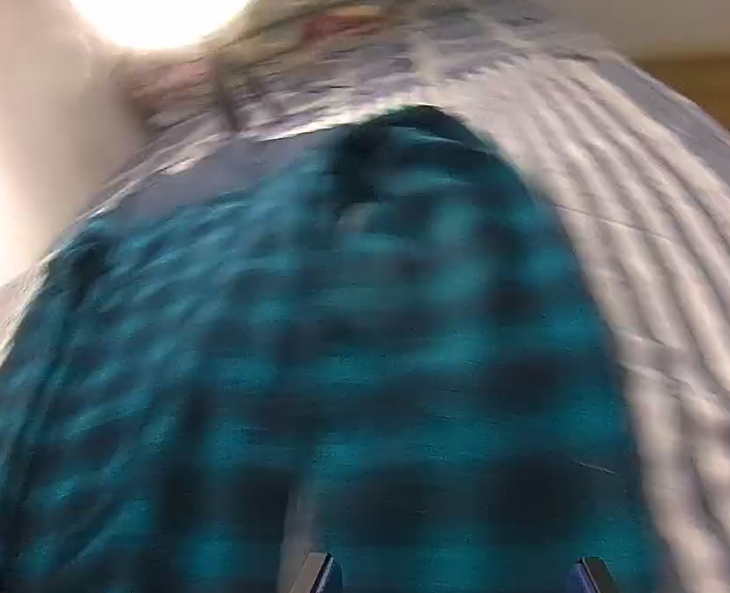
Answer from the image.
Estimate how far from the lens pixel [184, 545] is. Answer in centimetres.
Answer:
21.7 cm
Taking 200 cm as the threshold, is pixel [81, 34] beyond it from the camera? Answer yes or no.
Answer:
No
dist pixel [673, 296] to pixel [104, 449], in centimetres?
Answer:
33.3 cm
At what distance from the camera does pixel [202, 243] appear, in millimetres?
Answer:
460 mm
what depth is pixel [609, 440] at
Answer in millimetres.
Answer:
187 mm
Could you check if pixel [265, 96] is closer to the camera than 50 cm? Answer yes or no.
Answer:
No
